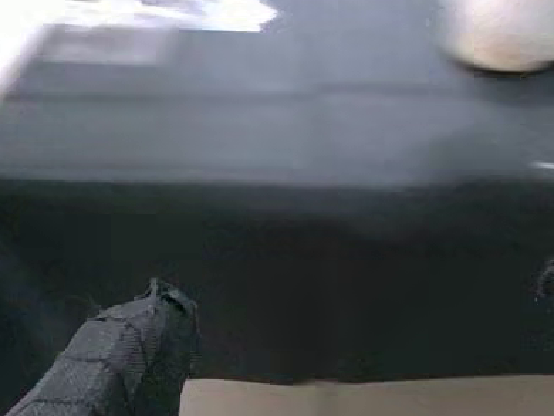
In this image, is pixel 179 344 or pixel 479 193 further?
pixel 479 193

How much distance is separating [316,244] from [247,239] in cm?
2.8

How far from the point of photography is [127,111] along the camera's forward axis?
28.6cm

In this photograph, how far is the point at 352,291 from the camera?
0.244m

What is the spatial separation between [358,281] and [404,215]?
0.034 metres

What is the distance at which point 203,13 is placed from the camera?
0.370m

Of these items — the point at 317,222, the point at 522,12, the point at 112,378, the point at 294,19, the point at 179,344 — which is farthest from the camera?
the point at 294,19

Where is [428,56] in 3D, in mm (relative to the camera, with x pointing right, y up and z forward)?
(88, 88, 330)

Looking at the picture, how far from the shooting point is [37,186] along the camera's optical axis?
0.803 ft

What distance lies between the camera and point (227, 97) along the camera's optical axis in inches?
11.75

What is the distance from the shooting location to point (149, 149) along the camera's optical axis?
262 millimetres

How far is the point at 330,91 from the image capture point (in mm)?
302

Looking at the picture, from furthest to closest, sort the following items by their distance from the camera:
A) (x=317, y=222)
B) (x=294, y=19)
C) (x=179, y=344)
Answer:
(x=294, y=19) > (x=317, y=222) > (x=179, y=344)

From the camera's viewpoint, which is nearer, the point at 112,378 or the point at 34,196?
the point at 112,378

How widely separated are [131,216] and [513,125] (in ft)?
0.603

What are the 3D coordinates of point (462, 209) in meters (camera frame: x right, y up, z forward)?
(0.079, -0.001, 0.237)

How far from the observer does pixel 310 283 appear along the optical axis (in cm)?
24.2

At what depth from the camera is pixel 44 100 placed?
29.5cm

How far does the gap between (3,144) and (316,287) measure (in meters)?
0.149

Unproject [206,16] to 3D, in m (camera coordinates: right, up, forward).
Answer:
(-0.042, 0.117, 0.367)

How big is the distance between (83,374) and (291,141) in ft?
0.671

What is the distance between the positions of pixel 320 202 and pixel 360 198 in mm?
17

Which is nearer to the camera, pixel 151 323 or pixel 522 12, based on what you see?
pixel 151 323
